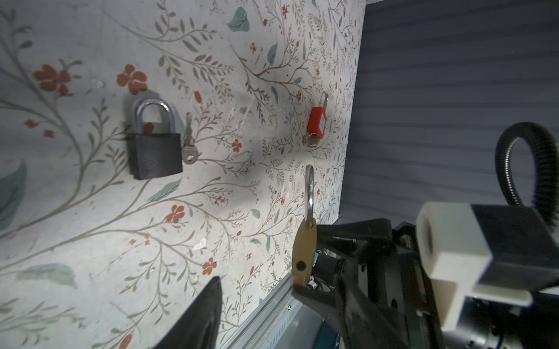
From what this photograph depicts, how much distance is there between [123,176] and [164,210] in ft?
0.13

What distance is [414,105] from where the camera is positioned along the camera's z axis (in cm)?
63.0

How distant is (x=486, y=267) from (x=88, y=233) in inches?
8.33

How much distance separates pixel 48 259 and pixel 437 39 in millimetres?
878

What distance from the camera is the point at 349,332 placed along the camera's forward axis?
8.1cm

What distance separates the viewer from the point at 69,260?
0.11 meters

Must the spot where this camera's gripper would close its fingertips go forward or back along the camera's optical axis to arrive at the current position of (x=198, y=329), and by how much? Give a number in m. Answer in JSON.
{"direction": "back", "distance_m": 0.027}

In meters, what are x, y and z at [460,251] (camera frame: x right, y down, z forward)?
(0.085, 0.034, 0.092)

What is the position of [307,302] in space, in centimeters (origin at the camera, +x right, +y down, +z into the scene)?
(2.2, 9.5, 15.6)

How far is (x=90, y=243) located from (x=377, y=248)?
218 millimetres

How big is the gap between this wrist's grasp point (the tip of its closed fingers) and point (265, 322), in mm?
307

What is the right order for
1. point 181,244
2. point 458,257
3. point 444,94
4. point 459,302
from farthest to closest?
1. point 444,94
2. point 181,244
3. point 459,302
4. point 458,257

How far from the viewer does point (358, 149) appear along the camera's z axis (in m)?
0.72

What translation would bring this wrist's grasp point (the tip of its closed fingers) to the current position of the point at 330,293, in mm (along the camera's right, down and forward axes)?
(41, 36, 59)

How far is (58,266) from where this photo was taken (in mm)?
109

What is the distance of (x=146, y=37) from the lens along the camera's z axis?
129 millimetres

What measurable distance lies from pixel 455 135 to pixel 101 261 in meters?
0.81

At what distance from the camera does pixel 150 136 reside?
0.421 feet

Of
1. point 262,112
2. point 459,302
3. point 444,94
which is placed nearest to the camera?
point 459,302

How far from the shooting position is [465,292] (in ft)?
0.34

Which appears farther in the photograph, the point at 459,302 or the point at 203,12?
the point at 203,12

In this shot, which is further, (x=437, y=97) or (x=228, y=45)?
(x=437, y=97)

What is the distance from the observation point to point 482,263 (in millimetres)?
89

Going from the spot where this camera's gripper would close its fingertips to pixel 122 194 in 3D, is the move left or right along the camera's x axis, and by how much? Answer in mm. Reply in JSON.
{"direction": "left", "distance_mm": 103}

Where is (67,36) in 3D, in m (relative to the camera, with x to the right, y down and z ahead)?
(-0.107, -0.066, 0.099)

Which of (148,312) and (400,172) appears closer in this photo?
(148,312)

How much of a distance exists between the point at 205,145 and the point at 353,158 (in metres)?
0.66
